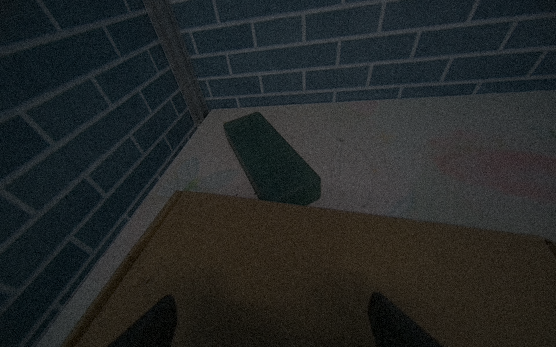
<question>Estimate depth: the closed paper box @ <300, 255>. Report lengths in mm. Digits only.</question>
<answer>134</answer>
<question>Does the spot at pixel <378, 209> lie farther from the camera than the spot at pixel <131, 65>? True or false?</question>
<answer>false</answer>
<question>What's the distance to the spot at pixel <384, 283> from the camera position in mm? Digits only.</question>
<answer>115</answer>
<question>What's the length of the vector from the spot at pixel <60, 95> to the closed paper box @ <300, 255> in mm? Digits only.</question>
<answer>320</answer>
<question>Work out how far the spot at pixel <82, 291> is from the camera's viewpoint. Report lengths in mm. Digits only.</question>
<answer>199</answer>
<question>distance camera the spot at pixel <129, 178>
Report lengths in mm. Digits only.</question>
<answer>320</answer>
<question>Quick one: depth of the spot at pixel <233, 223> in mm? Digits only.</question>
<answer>160</answer>
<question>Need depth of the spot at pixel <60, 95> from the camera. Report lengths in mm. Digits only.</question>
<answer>230</answer>
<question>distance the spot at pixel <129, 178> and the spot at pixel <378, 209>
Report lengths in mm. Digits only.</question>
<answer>368</answer>
